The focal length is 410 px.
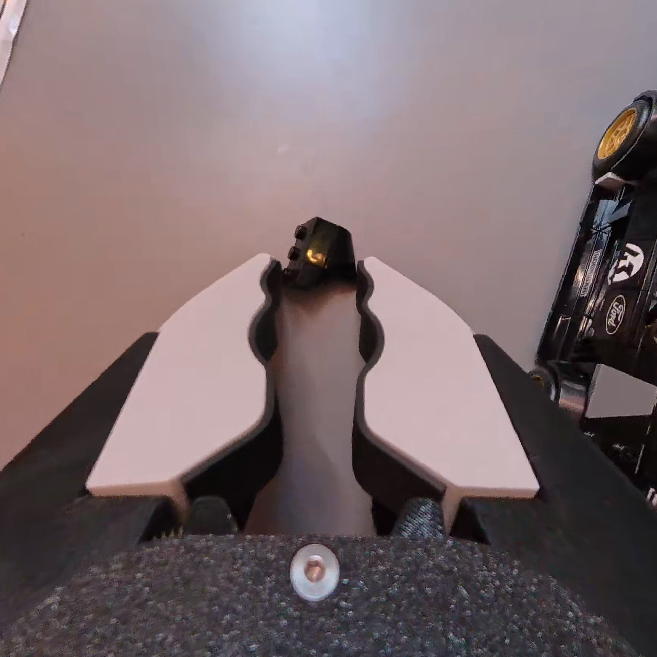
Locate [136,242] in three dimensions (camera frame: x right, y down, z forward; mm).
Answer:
(-71, -33, 148)

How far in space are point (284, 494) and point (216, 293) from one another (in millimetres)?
76

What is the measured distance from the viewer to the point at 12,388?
145mm

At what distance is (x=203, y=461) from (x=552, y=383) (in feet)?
0.342

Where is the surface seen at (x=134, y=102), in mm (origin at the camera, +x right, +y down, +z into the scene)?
(-76, -89, 150)

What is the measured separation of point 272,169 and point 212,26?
0.066 m

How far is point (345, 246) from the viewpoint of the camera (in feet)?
0.452

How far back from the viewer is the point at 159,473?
66 millimetres

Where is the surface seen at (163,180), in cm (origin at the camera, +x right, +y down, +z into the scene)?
(-6.3, -5.7, 14.9)

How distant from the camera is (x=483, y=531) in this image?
6.1 cm

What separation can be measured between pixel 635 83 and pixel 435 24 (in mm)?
80

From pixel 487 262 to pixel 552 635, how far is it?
118mm

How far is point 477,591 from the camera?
0.051 metres

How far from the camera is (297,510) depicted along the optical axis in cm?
14.2

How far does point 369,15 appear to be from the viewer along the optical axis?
15.2 cm

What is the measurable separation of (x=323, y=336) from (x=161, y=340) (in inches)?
2.58

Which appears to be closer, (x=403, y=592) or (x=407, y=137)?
(x=403, y=592)

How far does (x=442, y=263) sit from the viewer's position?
146mm

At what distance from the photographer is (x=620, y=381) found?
11.3cm
